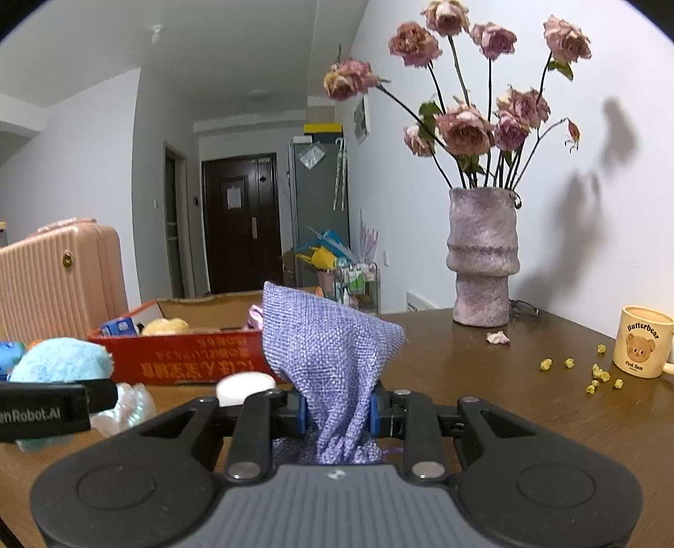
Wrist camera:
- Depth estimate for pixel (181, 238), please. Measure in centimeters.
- 361.5cm
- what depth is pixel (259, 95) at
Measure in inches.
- 128.0in
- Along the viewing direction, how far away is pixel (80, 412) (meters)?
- 0.091m
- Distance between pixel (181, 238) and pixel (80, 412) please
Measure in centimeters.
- 409.8cm
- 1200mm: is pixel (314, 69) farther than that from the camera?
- Yes
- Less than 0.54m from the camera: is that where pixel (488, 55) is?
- Yes
